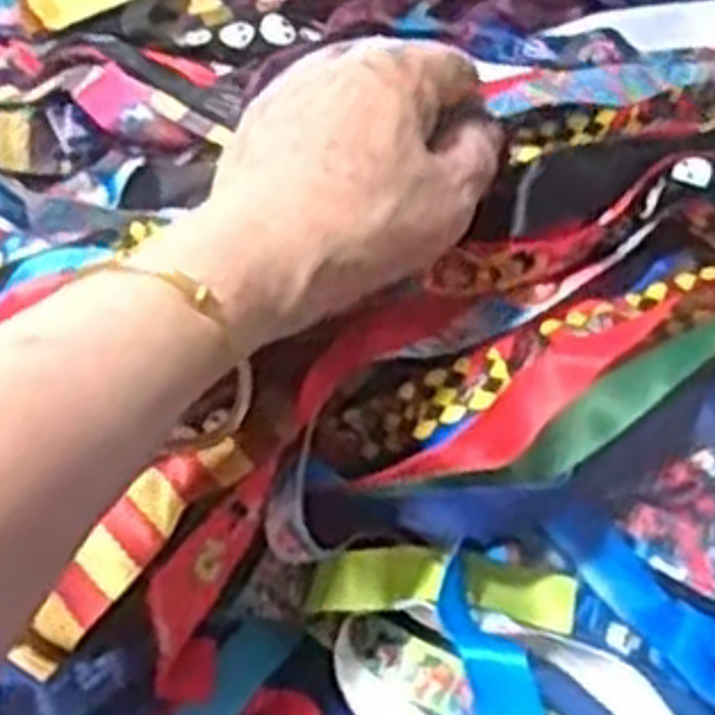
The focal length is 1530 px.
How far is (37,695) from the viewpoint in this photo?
55.1cm

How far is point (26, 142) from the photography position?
0.603 metres

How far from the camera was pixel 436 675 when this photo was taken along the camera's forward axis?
0.546 metres

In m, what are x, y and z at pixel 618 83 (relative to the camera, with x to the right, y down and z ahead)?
(0.101, -0.106, 0.584)

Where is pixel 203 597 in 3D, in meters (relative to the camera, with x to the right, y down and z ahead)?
(-0.051, 0.080, 0.521)

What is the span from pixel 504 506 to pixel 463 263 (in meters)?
0.088

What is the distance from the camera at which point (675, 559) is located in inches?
21.78

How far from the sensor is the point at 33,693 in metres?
0.551

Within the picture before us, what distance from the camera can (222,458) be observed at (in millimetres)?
542

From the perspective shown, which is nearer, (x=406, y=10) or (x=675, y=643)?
(x=675, y=643)

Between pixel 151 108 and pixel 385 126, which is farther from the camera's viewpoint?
pixel 151 108

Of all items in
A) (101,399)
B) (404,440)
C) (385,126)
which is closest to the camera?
(101,399)

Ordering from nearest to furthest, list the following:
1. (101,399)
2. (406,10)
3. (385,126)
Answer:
(101,399) → (385,126) → (406,10)

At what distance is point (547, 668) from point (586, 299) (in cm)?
13.0

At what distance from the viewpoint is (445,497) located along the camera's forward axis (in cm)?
53.4

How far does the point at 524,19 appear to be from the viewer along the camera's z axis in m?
0.650

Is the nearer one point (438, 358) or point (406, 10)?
point (438, 358)

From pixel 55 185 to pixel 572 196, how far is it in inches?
7.74

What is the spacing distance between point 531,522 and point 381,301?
94mm

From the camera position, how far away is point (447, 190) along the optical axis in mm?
499

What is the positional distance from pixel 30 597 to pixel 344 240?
141 millimetres

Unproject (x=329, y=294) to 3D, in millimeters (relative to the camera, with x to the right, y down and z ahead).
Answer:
(-9, -20, 477)

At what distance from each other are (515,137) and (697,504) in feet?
0.486
